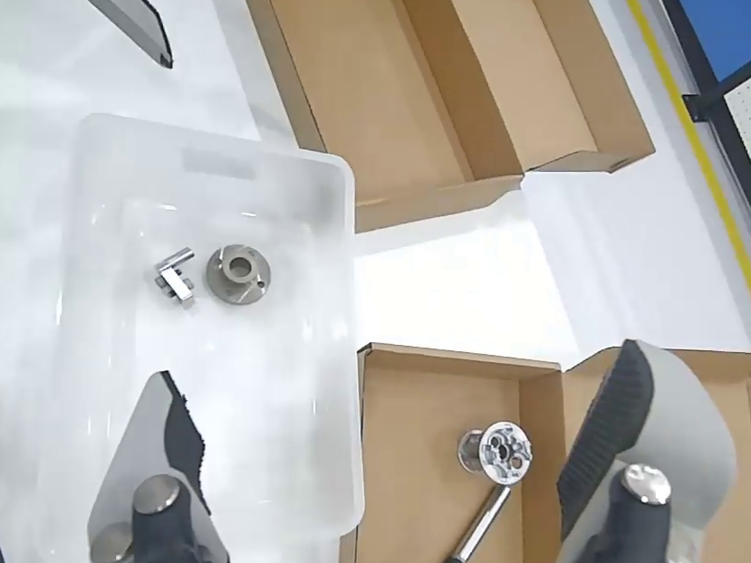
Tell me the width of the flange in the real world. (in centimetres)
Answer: 5.6 cm.
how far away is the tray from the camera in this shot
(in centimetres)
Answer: 33.7 cm.
